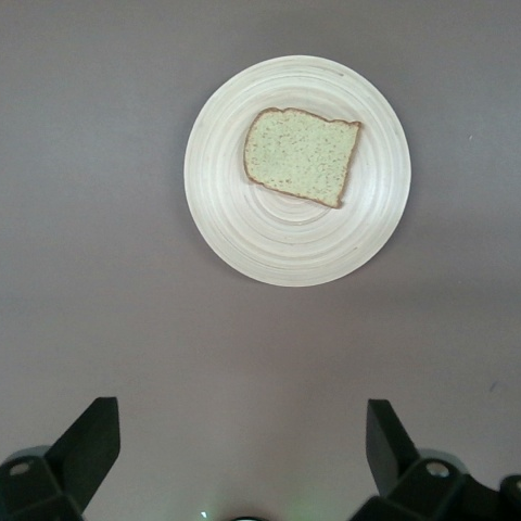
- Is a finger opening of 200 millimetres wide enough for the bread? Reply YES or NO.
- YES.
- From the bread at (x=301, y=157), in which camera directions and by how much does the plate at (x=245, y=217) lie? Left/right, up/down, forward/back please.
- 76 millimetres to the left / 76 millimetres down / 38 millimetres forward.
